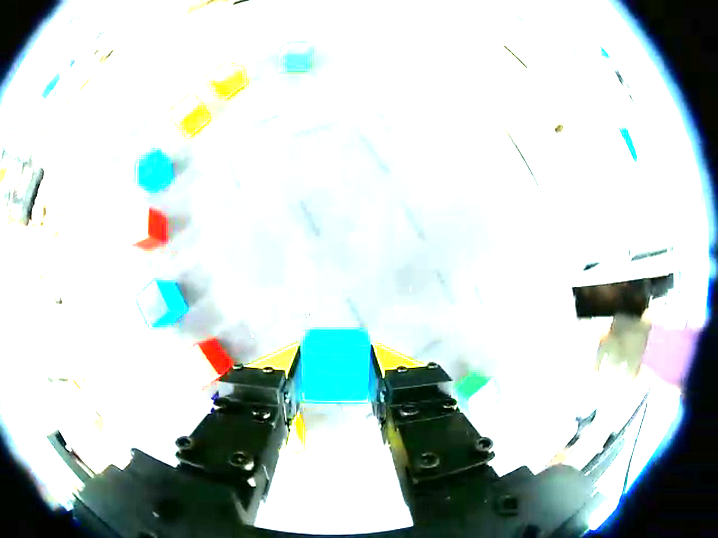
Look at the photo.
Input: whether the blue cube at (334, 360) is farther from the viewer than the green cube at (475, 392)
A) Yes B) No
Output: B) No
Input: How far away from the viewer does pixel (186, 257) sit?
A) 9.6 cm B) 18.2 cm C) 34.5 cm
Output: B) 18.2 cm
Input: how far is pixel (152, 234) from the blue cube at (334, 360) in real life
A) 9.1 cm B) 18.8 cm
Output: B) 18.8 cm
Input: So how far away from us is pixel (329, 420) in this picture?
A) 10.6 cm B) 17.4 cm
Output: B) 17.4 cm
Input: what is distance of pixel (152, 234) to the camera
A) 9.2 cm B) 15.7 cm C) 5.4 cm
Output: B) 15.7 cm
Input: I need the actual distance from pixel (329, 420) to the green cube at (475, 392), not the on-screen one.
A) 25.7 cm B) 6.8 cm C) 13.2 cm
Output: C) 13.2 cm
